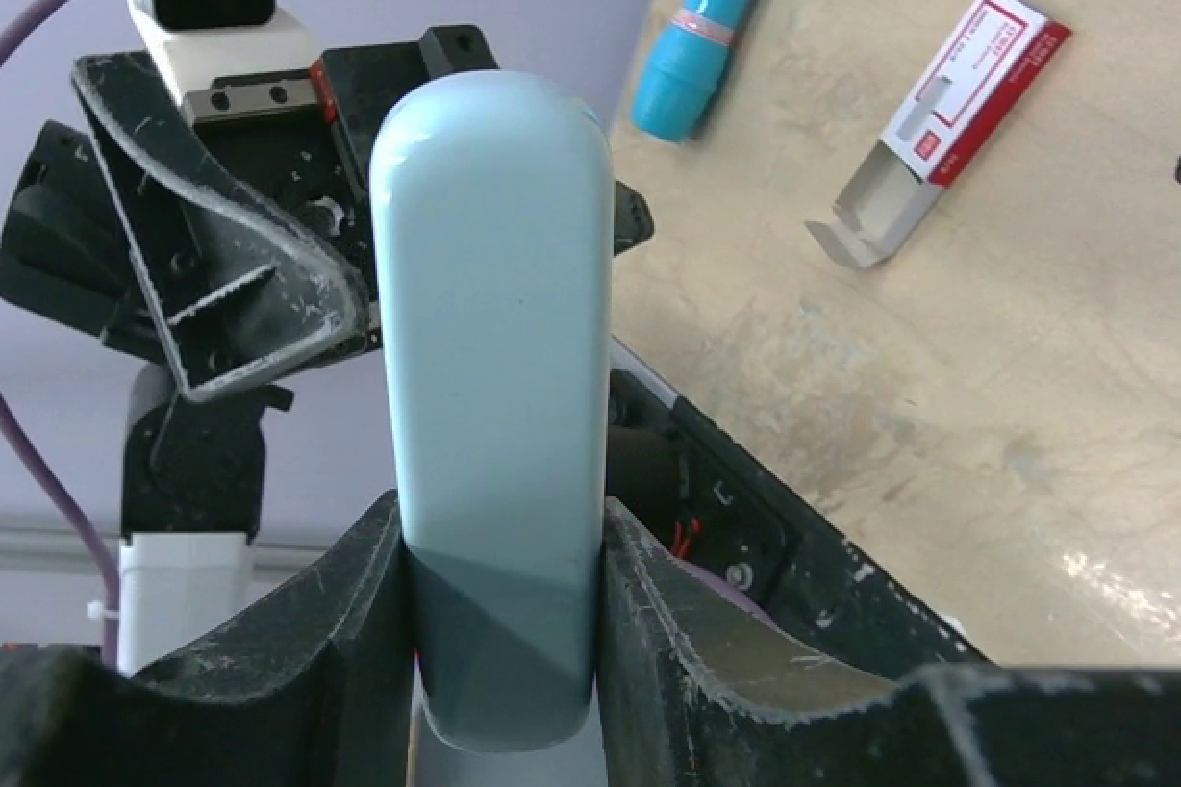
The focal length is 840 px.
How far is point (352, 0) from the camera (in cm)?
58.8
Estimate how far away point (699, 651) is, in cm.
8.0
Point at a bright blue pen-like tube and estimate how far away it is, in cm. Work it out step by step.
Location: (683, 68)
Edge pixels: (672, 17), (730, 43)
Apparent size = sqrt((730 - 672)^2 + (43 - 17)^2) = 64 px
True size ≈ 3.6 cm
Depth = focal length * true size / apparent size = 840 * 3.6 / 64 = 47.2 cm
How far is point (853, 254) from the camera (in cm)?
37.6
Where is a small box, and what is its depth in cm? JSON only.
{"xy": [1001, 45], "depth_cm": 31.2}
